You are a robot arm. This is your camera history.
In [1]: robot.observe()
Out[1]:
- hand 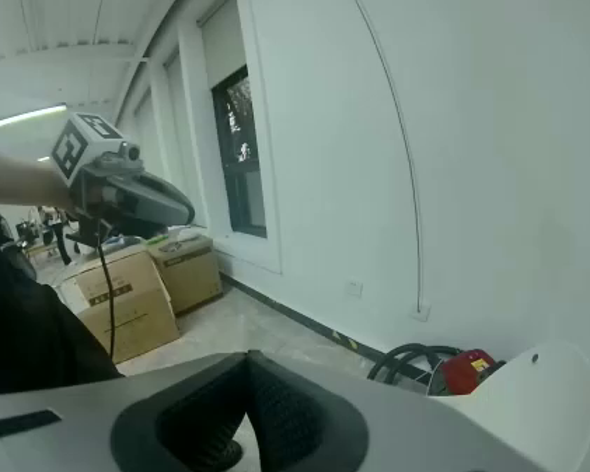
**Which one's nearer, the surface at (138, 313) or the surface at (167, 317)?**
surface at (138, 313)

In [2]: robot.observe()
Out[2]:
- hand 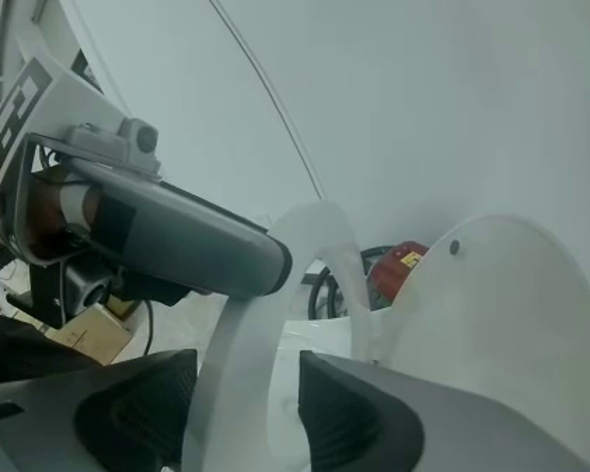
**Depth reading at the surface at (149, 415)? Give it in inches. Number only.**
1.9

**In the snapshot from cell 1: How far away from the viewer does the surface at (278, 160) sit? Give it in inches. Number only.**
47.0

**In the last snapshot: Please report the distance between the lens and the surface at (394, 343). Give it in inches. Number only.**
12.4

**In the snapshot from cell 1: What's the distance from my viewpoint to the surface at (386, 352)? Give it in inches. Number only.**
40.7

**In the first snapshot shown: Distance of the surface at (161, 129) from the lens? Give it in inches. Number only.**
83.8

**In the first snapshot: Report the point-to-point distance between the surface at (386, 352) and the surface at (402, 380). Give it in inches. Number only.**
6.8

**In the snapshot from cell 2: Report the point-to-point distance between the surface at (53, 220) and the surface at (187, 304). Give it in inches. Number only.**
54.0

